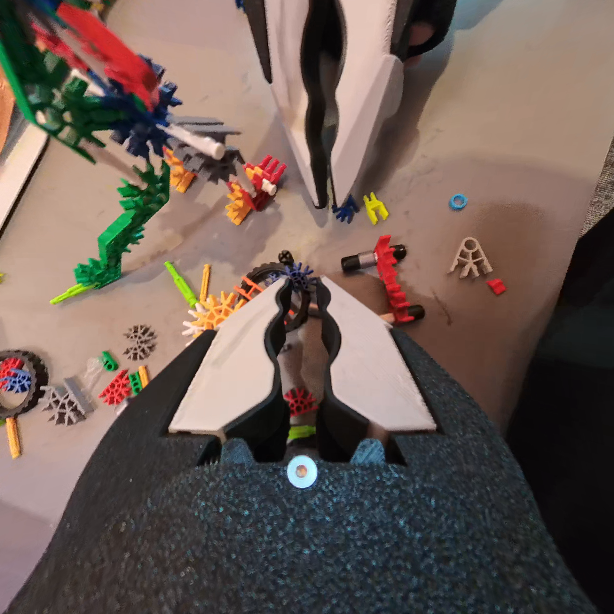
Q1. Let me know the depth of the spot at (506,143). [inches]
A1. approximately 6.4 inches

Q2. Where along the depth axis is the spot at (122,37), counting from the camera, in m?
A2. approximately 0.214 metres

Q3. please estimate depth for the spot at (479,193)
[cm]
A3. approximately 16.1 centimetres

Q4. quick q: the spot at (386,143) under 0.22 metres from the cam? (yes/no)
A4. yes

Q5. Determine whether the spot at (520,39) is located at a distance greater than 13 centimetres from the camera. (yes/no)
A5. yes

